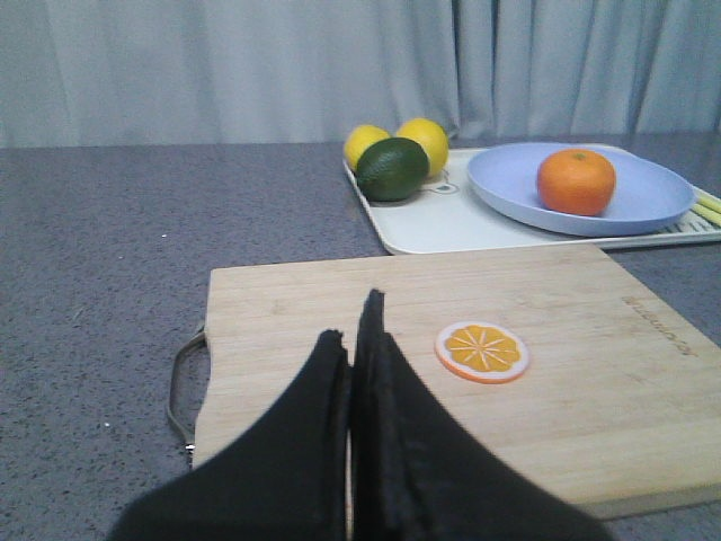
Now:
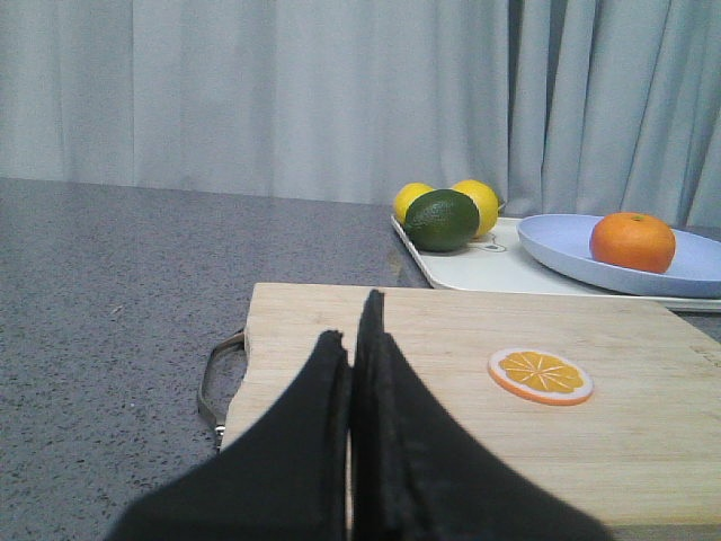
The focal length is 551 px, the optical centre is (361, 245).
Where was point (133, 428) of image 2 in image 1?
[110, 450]
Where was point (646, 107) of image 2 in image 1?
[596, 17]
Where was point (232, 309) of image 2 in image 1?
[192, 298]
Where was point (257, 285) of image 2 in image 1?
[213, 273]
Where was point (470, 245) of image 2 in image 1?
[423, 187]
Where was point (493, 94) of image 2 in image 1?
[441, 16]
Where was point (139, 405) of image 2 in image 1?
[112, 423]
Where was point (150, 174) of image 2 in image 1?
[89, 128]
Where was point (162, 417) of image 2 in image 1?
[136, 434]
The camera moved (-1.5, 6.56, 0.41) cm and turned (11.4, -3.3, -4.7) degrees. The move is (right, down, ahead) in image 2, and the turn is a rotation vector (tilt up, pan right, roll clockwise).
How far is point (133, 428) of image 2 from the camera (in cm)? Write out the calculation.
Same point in image 1: (110, 450)
Lens distortion: small
Without the rotation = (110, 450) rotated by (-11.4, 3.3, 4.7) degrees = (104, 556)
Parallax in y = 556 − 428 = 128 px
Pixels from centre = 556 − 245 = 311 px
Depth = (focal length × move down − pixels from centre × move ahead) / parallax = (551 × 6.56 − 311 × 0.41) / 128 = (3614.56 − 127.51) / 128 = 3487.05 / 128 = 27.2 cm
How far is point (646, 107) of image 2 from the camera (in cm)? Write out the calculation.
Same point in image 1: (596, 17)
Lens distortion: small
Without the rotation = (596, 17) rotated by (-11.4, 3.3, 4.7) degrees = (633, 153)
Parallax in y = 153 − 107 = 46 px
Pixels from centre = 153 − 245 = -92 px
Depth = (focal length × move down − pixels from centre × move ahead) / parallax = (551 × 6.56 − (-92) × 0.41) / 46 = (3614.56 − (-37.72)) / 46 = 3652.28 / 46 = 79.4 cm
